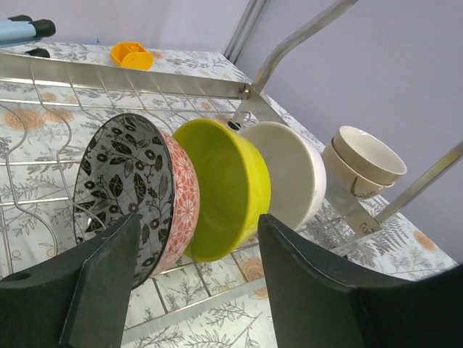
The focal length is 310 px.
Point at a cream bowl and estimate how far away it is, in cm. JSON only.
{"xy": [364, 188], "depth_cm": 45.4}
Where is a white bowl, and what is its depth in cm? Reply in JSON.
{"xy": [291, 156], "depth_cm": 26.6}
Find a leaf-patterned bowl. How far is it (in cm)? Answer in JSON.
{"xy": [116, 172], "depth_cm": 24.0}
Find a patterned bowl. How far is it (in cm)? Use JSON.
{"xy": [184, 177], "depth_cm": 18.2}
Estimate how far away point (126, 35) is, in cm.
57.6
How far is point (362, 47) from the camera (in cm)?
59.7
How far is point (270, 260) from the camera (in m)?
0.12
